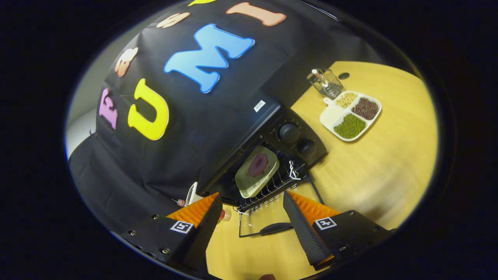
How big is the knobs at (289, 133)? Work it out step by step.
Physical size ~ 4.1 cm
Opposite edges: (278, 139), (299, 129)
Apparent size = sqrt((299 - 278)**2 + (139 - 129)**2) = 23 px
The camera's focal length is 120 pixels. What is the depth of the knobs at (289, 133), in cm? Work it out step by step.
Depth = focal length * physical size / apparent size = 120 * 4.1 / 23 = 21.4 cm
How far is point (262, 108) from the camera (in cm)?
24.7
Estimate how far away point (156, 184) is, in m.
0.64
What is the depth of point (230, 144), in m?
0.28
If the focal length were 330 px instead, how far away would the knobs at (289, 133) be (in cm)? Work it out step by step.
Depth = focal length * physical size / apparent size = 330 * 4.1 / 23 = 58.8 cm
